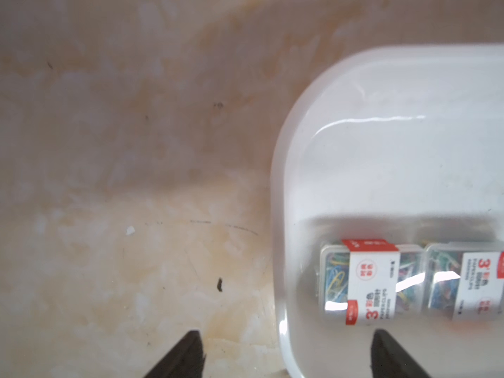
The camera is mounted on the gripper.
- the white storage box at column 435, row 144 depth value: 16.1 centimeters
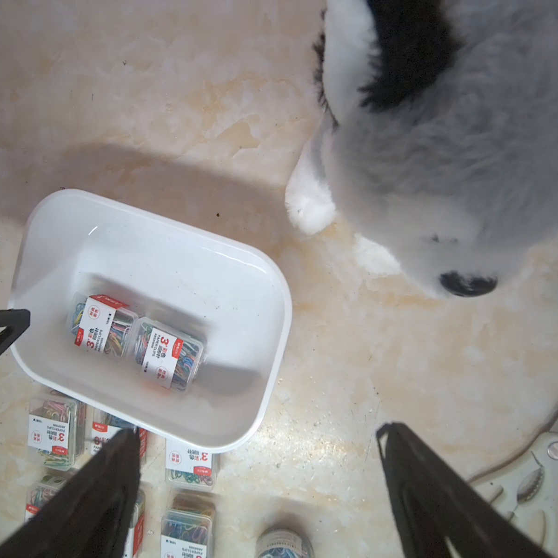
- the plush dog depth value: 8.3 centimeters
